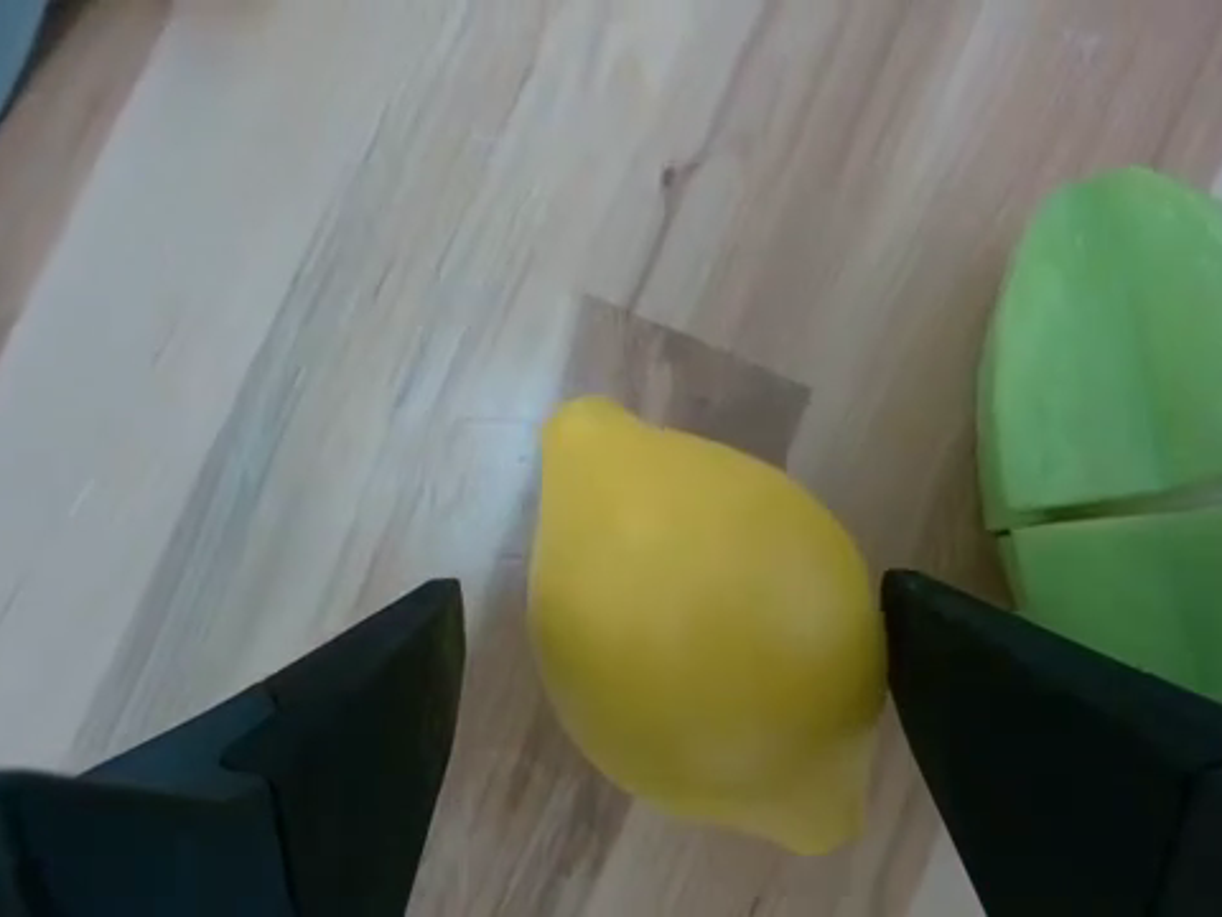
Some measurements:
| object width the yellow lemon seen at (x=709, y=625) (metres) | 0.045 |
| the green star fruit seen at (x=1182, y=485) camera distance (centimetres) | 9.1 |
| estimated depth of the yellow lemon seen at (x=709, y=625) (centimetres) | 9.6 |
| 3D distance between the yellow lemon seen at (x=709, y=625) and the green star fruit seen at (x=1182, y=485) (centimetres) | 5.5 |
